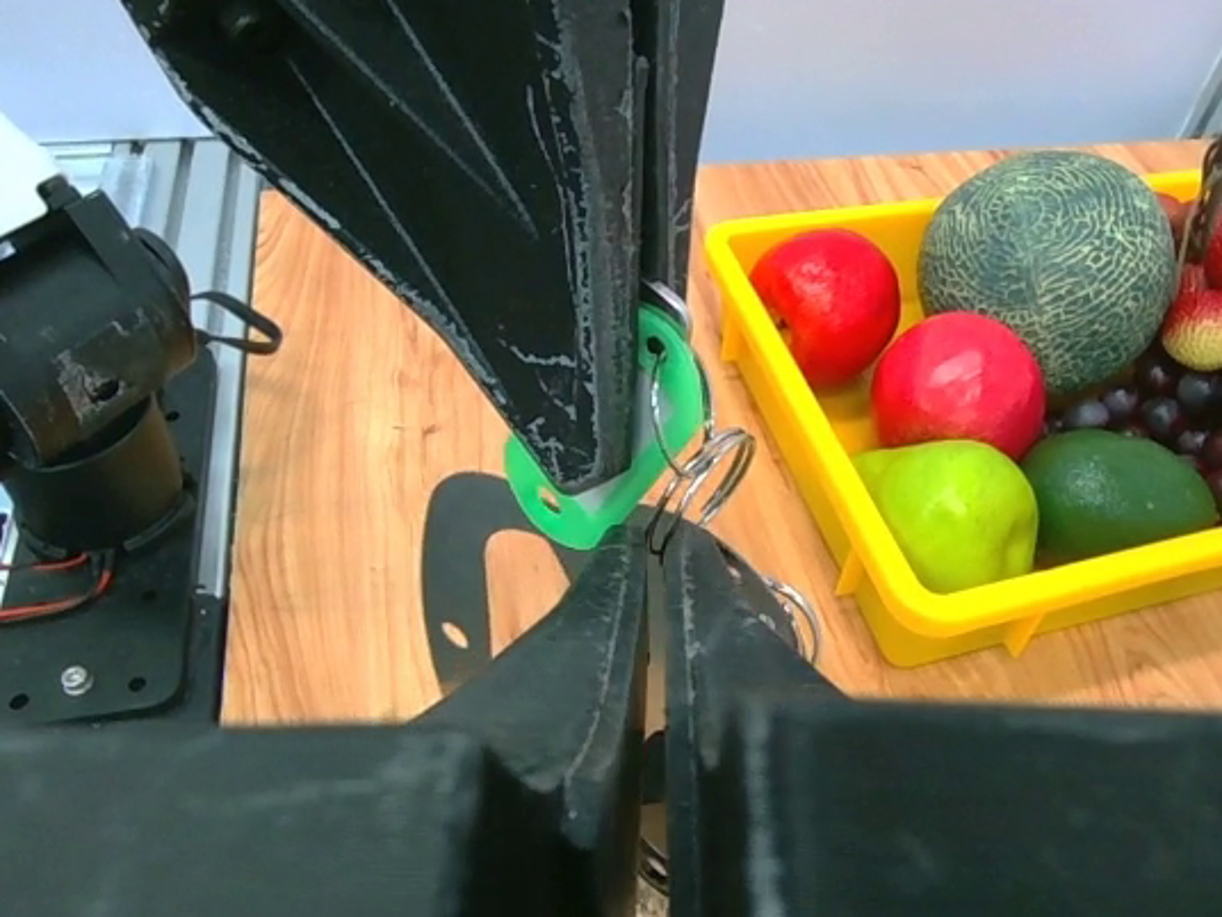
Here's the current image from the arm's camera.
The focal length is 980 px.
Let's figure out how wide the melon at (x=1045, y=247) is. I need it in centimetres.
11.4
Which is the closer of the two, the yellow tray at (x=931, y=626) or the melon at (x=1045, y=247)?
yellow tray
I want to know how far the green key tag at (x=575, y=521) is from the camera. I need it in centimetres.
14.4
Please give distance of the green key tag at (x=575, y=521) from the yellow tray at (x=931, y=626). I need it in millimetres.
239
